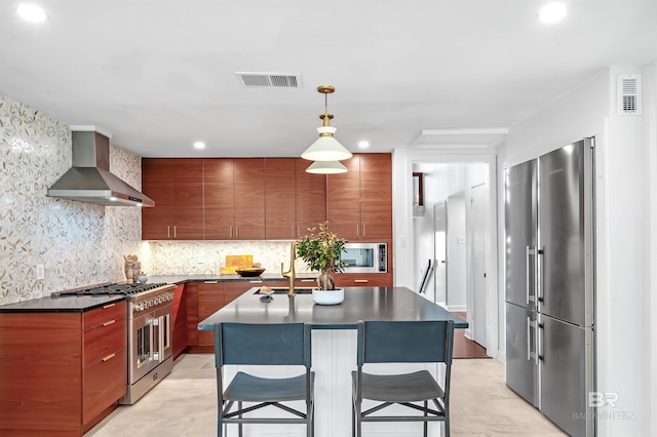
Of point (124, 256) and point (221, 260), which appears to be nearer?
point (124, 256)

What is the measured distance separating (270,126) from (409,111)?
1.34 metres

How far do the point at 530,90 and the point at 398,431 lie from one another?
8.46ft

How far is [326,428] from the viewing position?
2754 mm

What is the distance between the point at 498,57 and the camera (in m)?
2.70

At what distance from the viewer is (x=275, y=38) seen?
242cm

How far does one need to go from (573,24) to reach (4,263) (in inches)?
156

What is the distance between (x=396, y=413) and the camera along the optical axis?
279 cm

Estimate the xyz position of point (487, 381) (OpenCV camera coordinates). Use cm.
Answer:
(154, 158, 433)

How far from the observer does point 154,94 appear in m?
3.35

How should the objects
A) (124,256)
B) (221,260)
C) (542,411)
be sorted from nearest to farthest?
(542,411) → (124,256) → (221,260)

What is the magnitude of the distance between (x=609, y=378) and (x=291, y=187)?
403 cm

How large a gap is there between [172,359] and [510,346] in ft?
11.5

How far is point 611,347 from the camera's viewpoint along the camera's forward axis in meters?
2.85

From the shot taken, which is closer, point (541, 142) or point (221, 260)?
point (541, 142)

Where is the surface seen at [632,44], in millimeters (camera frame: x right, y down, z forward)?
(1728, -988, 2531)

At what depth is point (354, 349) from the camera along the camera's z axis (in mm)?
2750

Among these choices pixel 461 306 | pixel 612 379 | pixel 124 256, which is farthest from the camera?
pixel 461 306

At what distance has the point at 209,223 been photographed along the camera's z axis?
19.2 feet

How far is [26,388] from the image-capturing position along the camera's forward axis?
121 inches

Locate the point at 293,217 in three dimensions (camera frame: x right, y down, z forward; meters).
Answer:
(-0.46, -0.01, 5.84)

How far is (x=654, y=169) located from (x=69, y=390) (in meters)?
4.13

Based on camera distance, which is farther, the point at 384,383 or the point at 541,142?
the point at 541,142
